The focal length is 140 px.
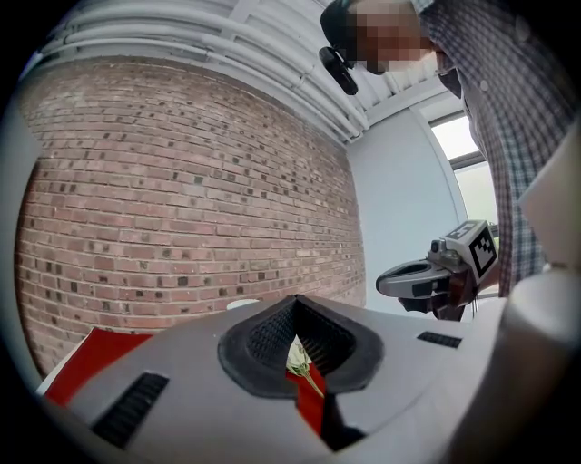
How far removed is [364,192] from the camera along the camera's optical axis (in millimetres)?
1569

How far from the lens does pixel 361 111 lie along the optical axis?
4.398 feet

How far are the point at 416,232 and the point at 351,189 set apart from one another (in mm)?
872

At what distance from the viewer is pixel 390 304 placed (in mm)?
1218

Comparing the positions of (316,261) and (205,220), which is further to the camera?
(316,261)

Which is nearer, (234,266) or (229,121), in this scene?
(234,266)

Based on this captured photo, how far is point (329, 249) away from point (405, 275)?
0.962 metres

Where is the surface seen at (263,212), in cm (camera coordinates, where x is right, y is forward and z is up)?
(-16.5, 77.6, 10.7)

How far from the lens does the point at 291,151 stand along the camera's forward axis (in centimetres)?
101.2

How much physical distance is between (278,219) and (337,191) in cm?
82.0

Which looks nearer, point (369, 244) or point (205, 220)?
point (205, 220)

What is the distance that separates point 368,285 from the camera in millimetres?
1454

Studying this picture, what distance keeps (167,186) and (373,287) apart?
1969 mm

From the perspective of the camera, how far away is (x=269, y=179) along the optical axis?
32.77 inches

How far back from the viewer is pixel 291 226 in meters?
0.893

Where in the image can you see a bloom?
[298, 357]

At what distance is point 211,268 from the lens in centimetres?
55.9

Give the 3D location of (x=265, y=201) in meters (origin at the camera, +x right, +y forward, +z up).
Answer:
(-0.159, 0.792, 0.175)
